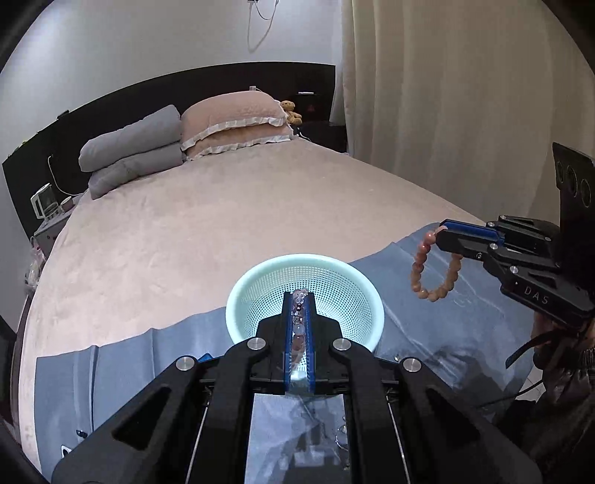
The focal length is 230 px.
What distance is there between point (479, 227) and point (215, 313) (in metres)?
0.38

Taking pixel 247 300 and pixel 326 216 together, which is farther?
pixel 326 216

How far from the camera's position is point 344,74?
1334mm

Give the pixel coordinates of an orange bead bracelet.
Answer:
(435, 272)

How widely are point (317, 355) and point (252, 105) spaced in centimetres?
140.7

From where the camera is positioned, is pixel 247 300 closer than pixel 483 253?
No

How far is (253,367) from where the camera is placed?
2.78 inches

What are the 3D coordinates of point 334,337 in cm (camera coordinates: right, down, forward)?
(1.5, 3.8, 8.6)

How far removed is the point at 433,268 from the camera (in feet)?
1.40

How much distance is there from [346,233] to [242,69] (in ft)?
4.94

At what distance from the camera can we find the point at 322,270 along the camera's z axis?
368 millimetres

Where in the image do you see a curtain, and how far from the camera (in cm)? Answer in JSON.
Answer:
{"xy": [464, 111], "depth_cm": 80.2}

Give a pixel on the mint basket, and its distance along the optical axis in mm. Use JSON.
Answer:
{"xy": [238, 297], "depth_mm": 300}

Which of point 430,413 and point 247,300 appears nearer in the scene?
point 430,413

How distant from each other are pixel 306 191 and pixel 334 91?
1527 mm

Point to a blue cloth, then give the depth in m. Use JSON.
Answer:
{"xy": [149, 357], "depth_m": 0.278}

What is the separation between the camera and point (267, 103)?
121.3 cm

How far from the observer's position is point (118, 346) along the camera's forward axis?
285mm

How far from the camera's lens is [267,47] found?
1272 millimetres

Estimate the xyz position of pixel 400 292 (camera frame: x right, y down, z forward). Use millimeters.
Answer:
(193, 91, 389)

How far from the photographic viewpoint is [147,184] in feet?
2.91
